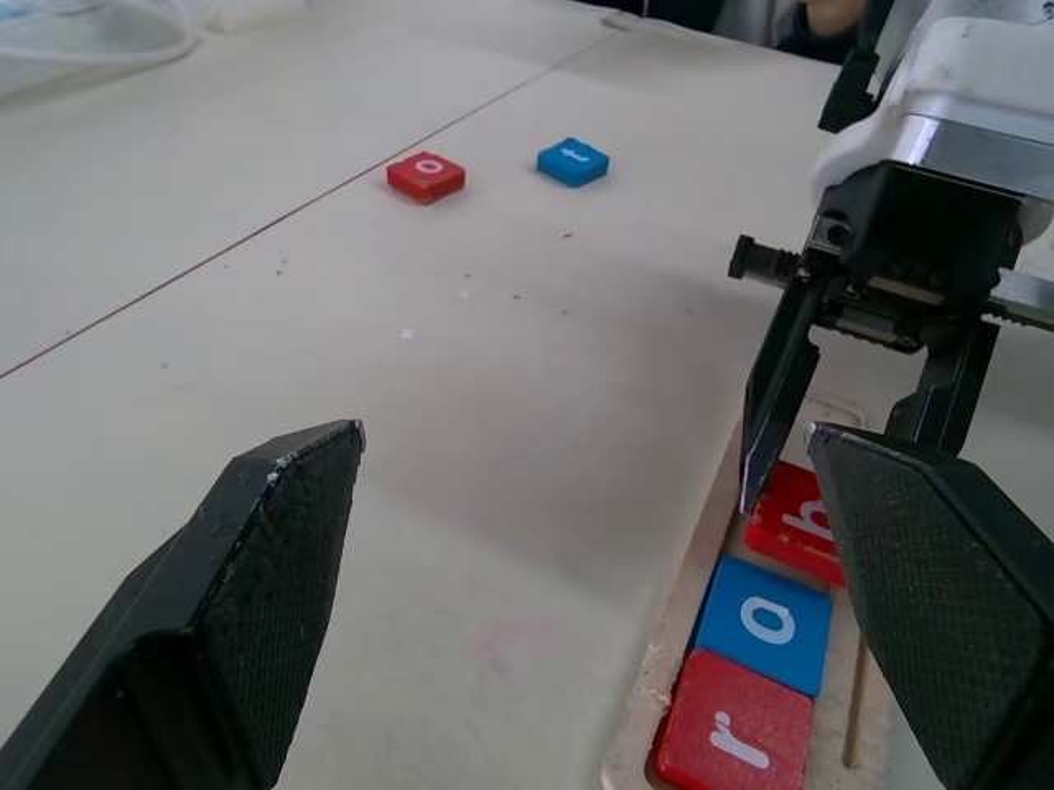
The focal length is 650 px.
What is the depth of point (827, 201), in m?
0.185
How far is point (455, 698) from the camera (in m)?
0.158
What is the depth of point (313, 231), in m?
0.299
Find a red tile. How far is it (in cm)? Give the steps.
Pixel: (736, 724)
Edges: (670, 712), (806, 754)
Span in pixels = sqrt((806 - 670)^2 + (754 - 712)^2) = 142 px
Actual span ≈ 3.2 cm
Distance from the camera = focal length * actual span / span in pixels = 650 * 3.2 / 142 = 14.6 cm
